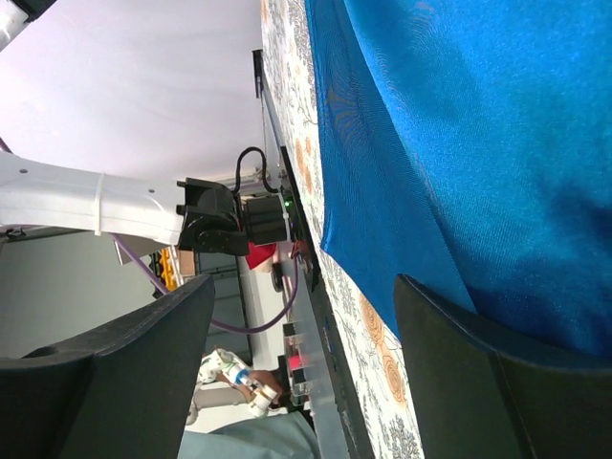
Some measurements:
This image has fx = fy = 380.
What's the straight distance from pixel (x=32, y=110) over to pixel (x=139, y=188) in inches?
14.1 in.

Camera-to-pixel (x=510, y=78) range in inches?
3.6 in.

Determine whether pixel (x=470, y=119) or pixel (x=324, y=116) is closer to the camera.
Pixel (x=470, y=119).

Length of the straight line joining pixel (x=324, y=116) and pixel (x=57, y=294) in inches?
107.0 in.

Tell me the distance between the camera and pixel (x=32, y=110). Give it in inches.
23.9 in.

